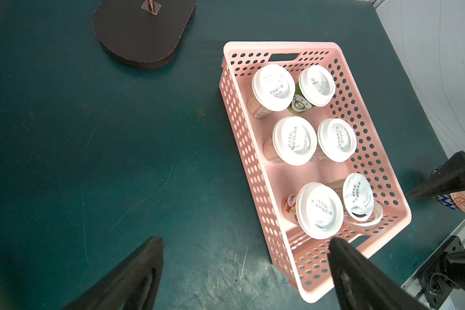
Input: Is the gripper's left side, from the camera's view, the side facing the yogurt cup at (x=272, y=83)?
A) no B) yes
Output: A
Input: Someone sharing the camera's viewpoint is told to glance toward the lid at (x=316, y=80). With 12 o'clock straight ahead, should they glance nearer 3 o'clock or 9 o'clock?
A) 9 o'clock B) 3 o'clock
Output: B
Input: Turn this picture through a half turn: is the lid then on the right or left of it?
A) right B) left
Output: B
